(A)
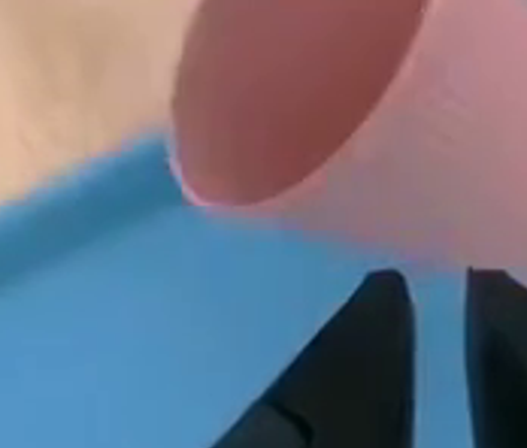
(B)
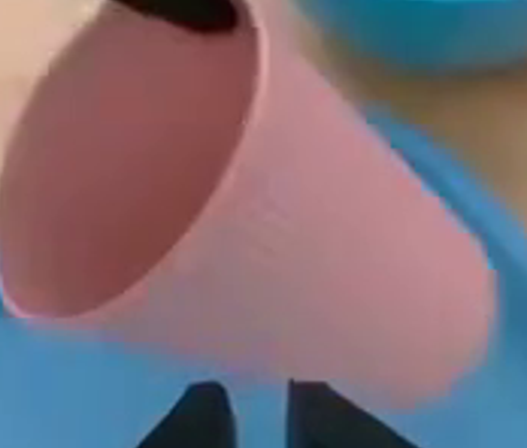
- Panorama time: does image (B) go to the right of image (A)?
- yes
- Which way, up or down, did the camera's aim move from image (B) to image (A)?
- down
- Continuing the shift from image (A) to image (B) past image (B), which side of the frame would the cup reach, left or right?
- left
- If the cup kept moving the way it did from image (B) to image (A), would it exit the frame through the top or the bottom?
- the top
